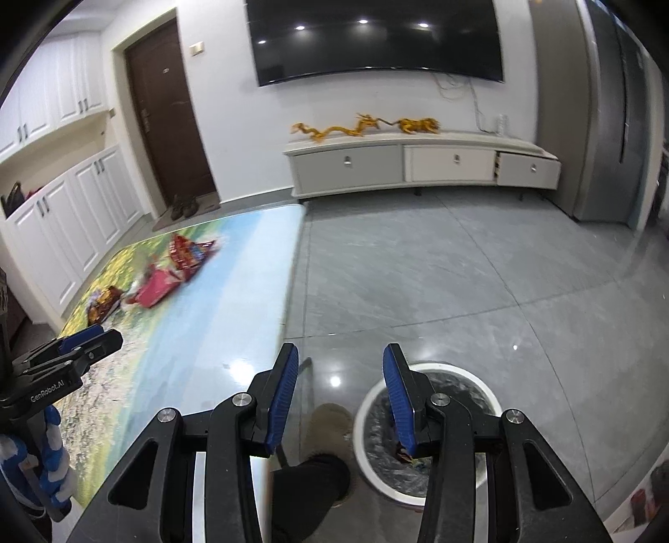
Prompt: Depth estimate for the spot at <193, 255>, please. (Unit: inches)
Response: 14.9 in.

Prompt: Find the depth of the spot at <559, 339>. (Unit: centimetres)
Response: 64.5 cm.

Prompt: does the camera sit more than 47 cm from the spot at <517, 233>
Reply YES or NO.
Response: YES.

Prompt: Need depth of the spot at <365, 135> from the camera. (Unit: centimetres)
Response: 127.8 cm.

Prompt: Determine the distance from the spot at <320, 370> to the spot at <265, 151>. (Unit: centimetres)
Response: 140.6 cm.

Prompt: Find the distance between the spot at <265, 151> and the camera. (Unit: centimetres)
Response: 146.6 cm.

